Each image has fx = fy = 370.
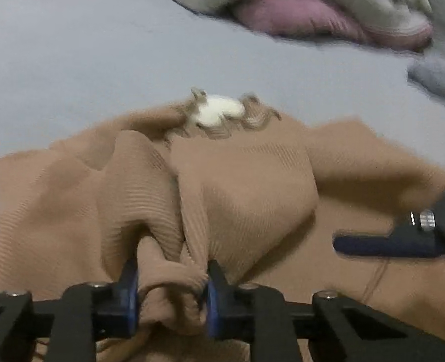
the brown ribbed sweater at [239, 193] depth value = 0.206 metres.
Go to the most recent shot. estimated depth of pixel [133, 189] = 0.166 metres.
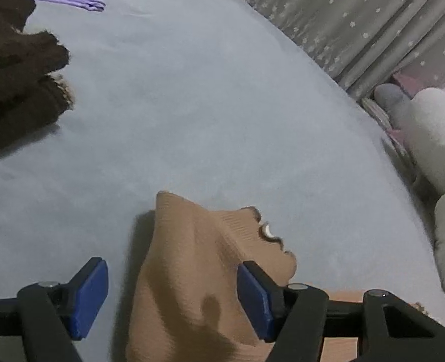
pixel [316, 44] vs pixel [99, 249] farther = Pixel [316, 44].
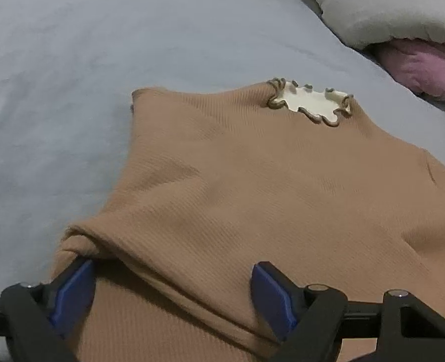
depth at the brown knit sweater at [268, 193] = 0.211 metres.
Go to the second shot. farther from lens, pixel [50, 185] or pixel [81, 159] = Pixel [81, 159].
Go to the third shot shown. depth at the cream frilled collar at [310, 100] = 0.337 metres.
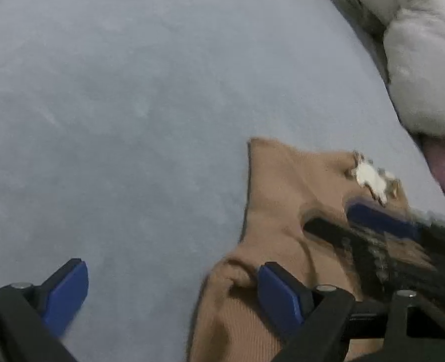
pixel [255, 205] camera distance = 0.253 metres.
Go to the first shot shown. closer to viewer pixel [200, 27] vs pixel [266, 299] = Pixel [266, 299].
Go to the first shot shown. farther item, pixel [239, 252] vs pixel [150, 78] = Pixel [150, 78].
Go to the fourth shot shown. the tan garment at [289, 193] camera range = 0.270 metres.
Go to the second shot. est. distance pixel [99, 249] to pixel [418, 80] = 2.535 metres.
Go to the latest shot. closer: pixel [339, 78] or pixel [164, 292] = Pixel [164, 292].
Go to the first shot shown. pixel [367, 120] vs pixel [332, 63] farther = Pixel [332, 63].
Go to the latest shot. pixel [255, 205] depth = 0.254 metres.
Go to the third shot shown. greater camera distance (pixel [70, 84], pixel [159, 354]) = Pixel [70, 84].
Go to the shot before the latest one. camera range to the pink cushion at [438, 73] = 0.491 metres.
